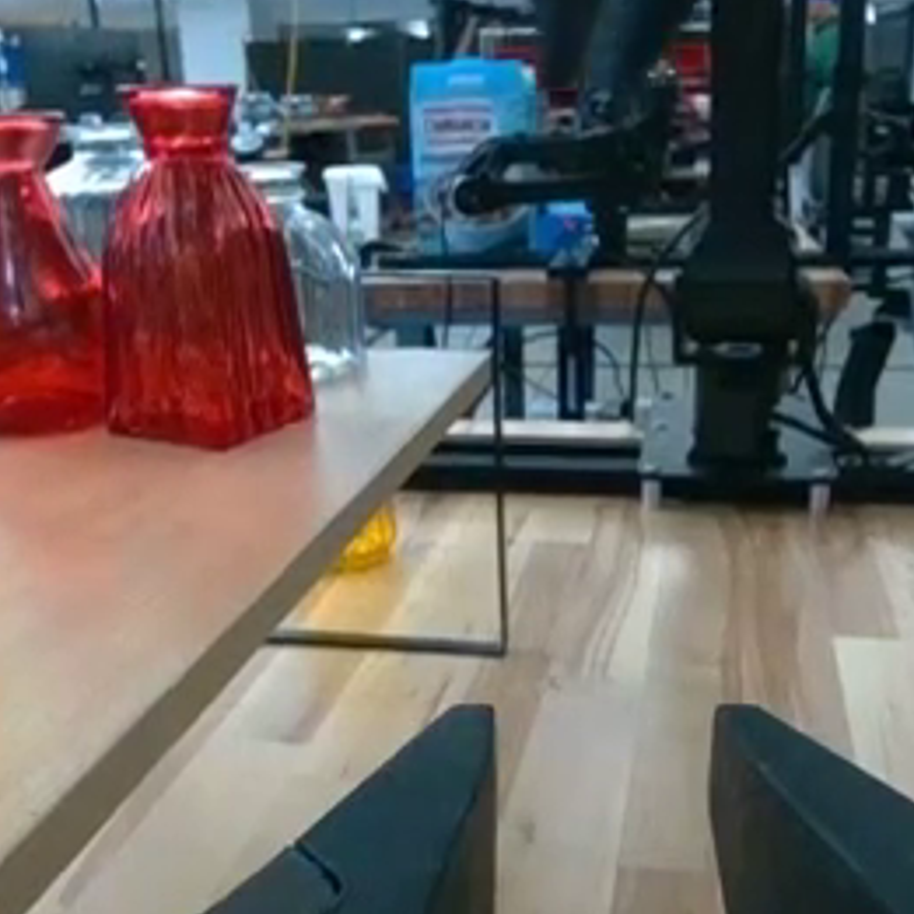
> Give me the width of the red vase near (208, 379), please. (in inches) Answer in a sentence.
To grasp the red vase near (208, 379), the gripper must open about 2.2 inches.
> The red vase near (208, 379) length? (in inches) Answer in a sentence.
In the real world, the longest dimension of the red vase near (208, 379) is about 4.4 inches.
